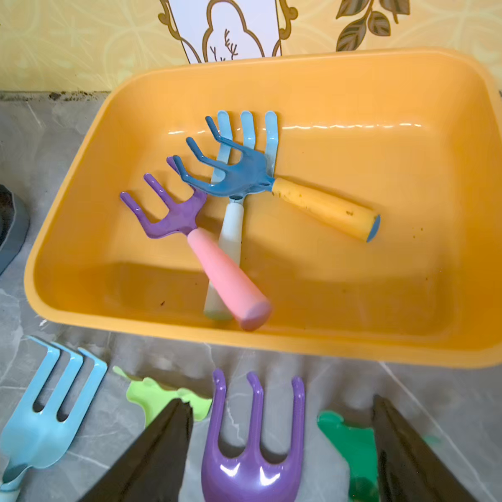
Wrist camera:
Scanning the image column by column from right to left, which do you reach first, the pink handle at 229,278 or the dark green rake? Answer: The dark green rake.
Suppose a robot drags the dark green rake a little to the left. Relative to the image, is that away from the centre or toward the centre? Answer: Toward the centre.
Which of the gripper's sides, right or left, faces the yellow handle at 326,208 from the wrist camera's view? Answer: Right.
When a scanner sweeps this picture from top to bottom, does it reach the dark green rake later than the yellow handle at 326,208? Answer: Yes.
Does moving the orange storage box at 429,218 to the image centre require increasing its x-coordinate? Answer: No.
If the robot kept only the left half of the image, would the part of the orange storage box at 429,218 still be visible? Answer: No.
